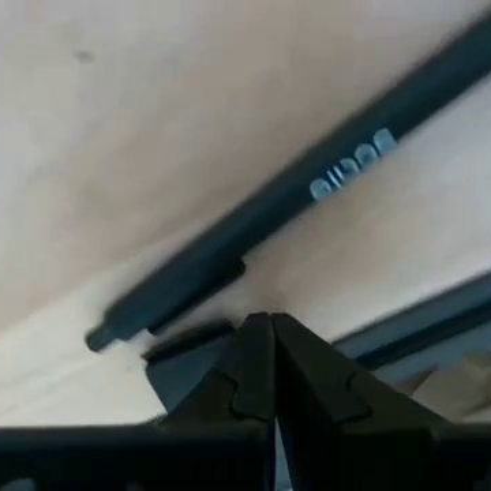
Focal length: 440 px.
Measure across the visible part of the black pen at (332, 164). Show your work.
Real size ≈ 1.0 cm
Opposite edges: (316, 144), (346, 182)
Size in pixels = √((346 - 316)² + (182 - 144)²) = 48 px
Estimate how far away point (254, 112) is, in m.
0.09
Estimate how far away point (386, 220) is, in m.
0.10
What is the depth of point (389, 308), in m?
0.11
